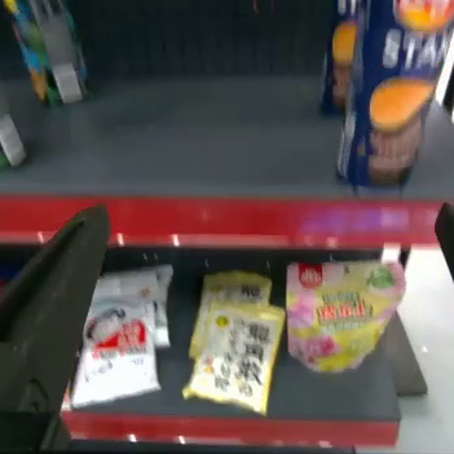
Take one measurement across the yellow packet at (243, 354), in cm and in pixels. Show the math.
Real size ≈ 12.2 cm
Edge pixels: (203, 346), (275, 362)
Apparent size = √((275 - 203)² + (362 - 346)²) = 74 px
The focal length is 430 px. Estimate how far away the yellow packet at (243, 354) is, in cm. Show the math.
Depth = focal length · real size / apparent size = 430 · 12.2 / 74 = 70.9 cm
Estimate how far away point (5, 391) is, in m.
0.070
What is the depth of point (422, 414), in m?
1.178
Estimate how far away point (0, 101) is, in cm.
38.0
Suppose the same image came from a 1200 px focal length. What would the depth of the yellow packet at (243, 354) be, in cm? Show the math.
Depth = focal length · real size / apparent size = 1200 · 12.2 / 74 = 197.8 cm
